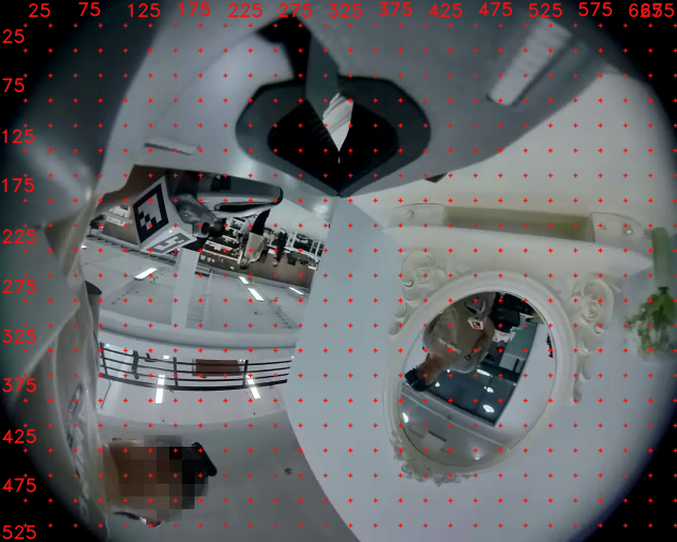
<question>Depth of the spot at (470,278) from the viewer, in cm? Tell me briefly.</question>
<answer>Depth: 37.7 centimeters.</answer>
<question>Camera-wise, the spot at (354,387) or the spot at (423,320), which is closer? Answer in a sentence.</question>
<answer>The spot at (423,320) is closer to the camera.</answer>
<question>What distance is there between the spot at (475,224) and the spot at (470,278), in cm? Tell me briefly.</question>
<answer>Straight line: 15.8 centimeters.</answer>
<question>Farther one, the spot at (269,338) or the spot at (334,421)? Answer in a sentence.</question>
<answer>The spot at (269,338) is the more distant one.</answer>
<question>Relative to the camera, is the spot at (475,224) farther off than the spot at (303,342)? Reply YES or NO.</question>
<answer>NO.</answer>
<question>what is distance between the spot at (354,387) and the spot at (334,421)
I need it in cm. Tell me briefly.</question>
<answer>25.2 centimeters</answer>
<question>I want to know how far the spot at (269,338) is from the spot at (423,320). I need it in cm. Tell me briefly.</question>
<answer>~305.5 centimeters</answer>
